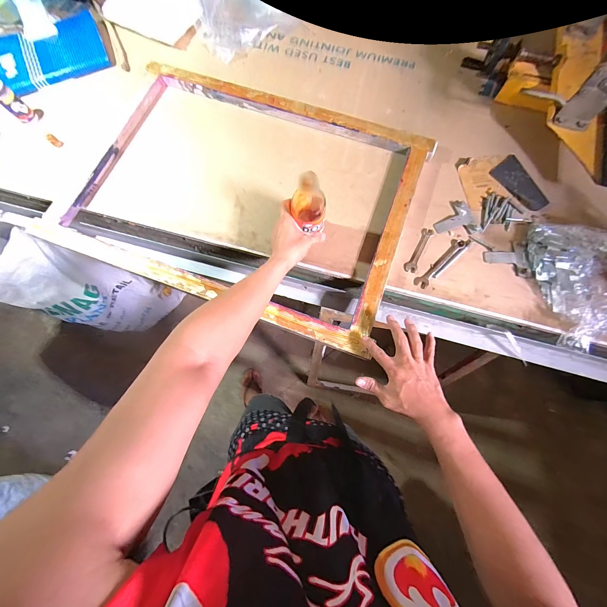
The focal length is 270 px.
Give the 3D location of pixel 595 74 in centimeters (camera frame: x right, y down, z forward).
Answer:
(54.8, -43.0, 50.6)

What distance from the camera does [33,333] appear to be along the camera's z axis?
1.425 m

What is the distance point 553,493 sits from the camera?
1398mm

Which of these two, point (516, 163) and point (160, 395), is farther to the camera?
point (516, 163)

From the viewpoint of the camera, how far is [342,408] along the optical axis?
4.379 feet

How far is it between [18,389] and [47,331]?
1.080 ft

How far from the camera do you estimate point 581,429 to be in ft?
4.214

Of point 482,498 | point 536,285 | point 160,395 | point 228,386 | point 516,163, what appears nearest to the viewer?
point 160,395

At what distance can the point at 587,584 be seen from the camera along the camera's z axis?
1328mm

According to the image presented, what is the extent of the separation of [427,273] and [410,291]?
0.052 m

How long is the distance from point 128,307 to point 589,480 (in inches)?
90.71

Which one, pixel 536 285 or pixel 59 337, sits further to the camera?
pixel 59 337

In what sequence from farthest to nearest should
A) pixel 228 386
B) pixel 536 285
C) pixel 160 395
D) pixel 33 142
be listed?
pixel 228 386 → pixel 33 142 → pixel 536 285 → pixel 160 395

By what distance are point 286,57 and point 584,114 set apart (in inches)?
27.88

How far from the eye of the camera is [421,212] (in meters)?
0.604

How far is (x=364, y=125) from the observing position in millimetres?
636

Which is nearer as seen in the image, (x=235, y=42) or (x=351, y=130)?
(x=351, y=130)

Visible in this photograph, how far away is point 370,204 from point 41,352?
1818 millimetres

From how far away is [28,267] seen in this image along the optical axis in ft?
2.411

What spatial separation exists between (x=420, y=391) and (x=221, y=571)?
0.338 meters

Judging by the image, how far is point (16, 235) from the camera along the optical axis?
0.663m

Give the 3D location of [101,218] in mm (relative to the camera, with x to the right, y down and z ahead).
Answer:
(-482, -204, 643)

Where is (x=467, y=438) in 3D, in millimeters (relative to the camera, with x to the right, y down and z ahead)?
(237, 196, 390)
